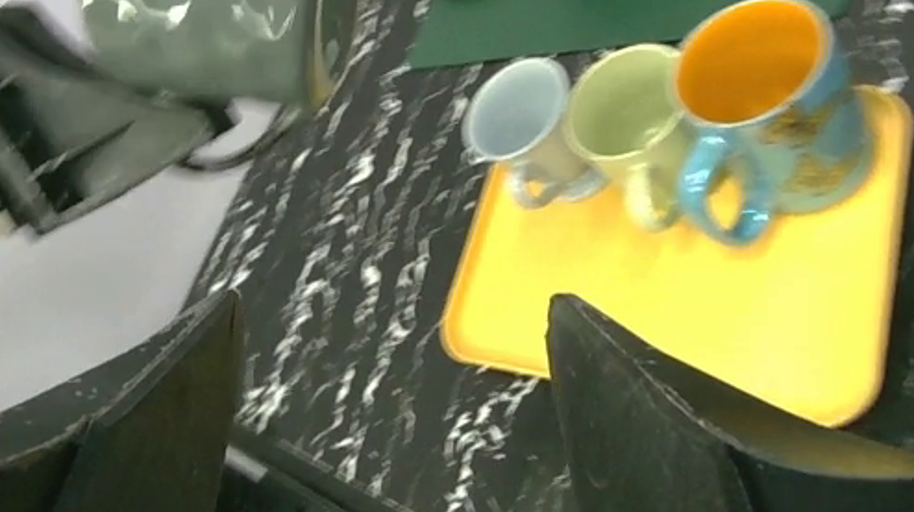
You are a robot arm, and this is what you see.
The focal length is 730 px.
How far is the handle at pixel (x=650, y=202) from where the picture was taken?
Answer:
Approximately 443mm.
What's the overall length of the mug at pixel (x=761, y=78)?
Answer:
That's around 130mm.
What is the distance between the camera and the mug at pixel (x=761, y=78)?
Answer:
It's roughly 442mm from the lens.
